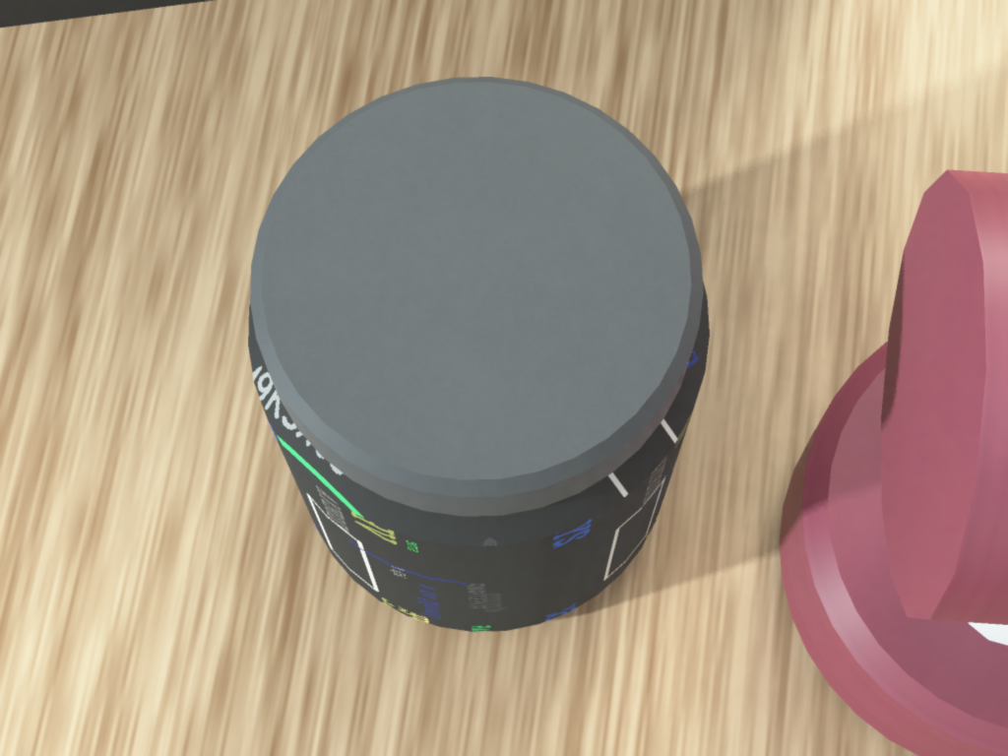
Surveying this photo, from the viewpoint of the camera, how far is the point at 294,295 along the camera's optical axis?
0.25 metres

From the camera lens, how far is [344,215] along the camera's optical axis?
9.98 inches

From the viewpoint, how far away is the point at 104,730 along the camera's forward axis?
0.33 m

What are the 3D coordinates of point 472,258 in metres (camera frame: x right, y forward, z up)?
(-0.005, 0.251, 0.018)

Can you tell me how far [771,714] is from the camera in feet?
1.07

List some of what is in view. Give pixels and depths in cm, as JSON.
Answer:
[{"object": "jar", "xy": [479, 346], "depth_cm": 24.7}]

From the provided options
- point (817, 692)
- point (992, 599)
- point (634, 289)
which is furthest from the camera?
point (817, 692)

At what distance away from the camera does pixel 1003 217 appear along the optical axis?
22.5cm

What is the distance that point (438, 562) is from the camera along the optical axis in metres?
0.27

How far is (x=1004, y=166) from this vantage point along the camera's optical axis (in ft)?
1.19

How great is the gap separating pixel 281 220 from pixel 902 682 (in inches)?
5.26

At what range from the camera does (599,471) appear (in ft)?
0.81

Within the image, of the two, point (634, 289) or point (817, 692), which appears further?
point (817, 692)

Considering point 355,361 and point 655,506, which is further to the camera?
point 655,506

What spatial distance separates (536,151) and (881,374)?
9.0 centimetres

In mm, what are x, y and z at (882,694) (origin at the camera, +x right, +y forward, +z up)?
(66, 298, -56)

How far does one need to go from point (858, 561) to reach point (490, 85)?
0.11m

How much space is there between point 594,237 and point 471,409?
3.2 centimetres
